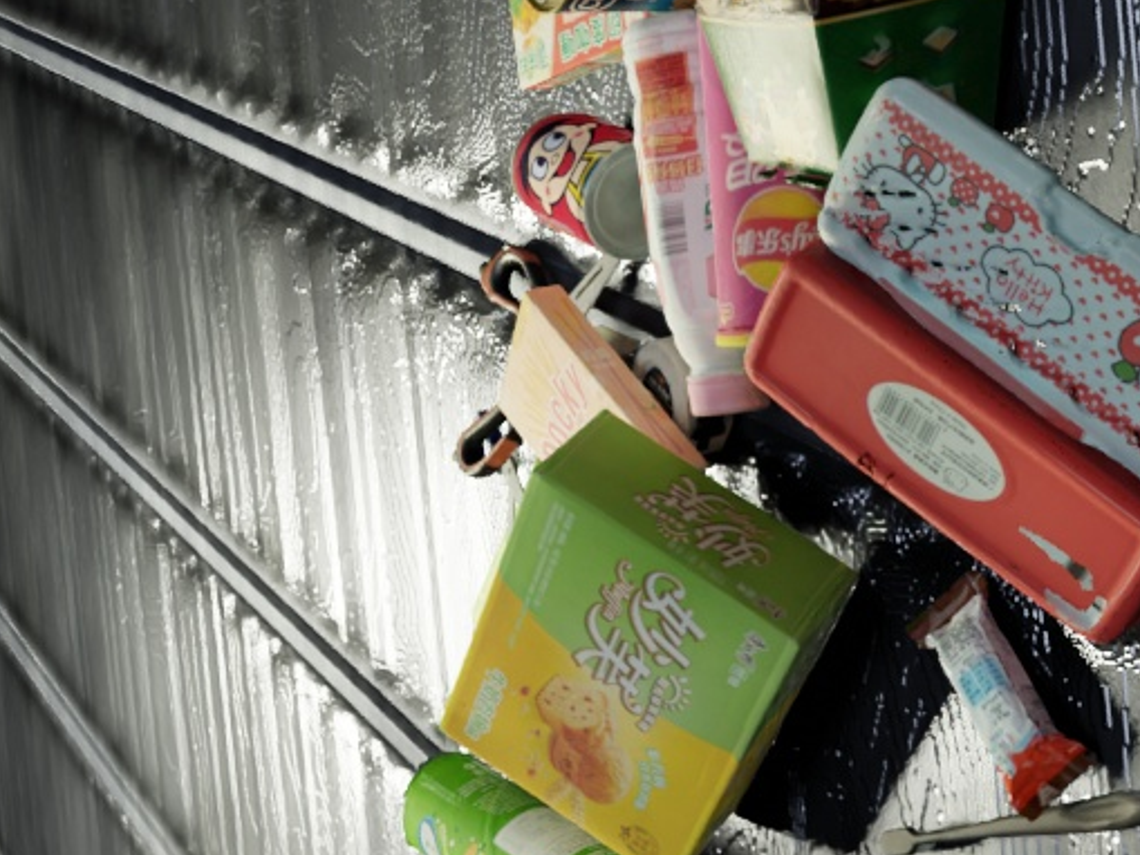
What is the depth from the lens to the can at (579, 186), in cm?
111.2
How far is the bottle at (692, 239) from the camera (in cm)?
101.7
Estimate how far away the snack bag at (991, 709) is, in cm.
89.0
